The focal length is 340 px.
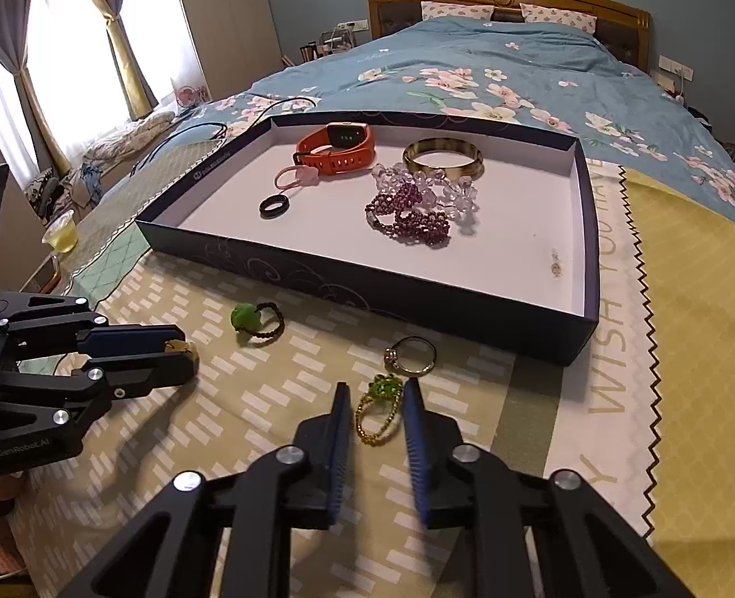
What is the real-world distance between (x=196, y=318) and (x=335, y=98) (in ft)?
1.878

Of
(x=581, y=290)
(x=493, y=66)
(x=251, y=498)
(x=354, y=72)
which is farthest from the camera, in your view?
(x=354, y=72)

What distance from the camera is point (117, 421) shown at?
135mm

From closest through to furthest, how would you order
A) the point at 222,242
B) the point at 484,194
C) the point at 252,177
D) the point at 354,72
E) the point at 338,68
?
the point at 222,242 < the point at 484,194 < the point at 252,177 < the point at 354,72 < the point at 338,68

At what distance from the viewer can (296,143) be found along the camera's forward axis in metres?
0.314

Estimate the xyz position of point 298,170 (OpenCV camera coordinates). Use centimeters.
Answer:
(-5.4, -10.2, 24.8)

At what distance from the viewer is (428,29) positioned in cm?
136.5

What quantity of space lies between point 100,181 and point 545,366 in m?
2.271

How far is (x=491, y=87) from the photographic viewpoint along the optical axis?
60.3 centimetres

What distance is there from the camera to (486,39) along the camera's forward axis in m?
1.158

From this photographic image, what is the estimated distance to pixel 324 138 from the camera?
0.280 meters

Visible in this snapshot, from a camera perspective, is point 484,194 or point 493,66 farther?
point 493,66

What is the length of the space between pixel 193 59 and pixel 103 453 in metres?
2.629

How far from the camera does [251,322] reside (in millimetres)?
159

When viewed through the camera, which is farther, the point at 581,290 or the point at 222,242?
the point at 222,242

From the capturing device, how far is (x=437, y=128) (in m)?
0.250

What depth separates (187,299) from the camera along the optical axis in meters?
0.187

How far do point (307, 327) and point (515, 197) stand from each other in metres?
0.158

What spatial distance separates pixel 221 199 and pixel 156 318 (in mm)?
127

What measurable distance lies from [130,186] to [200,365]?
0.376 meters

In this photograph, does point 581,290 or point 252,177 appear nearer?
point 581,290

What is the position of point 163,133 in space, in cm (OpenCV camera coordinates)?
(-135.5, -110.7, 172.7)

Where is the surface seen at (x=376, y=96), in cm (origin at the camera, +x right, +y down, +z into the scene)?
(1.4, -36.5, 52.6)
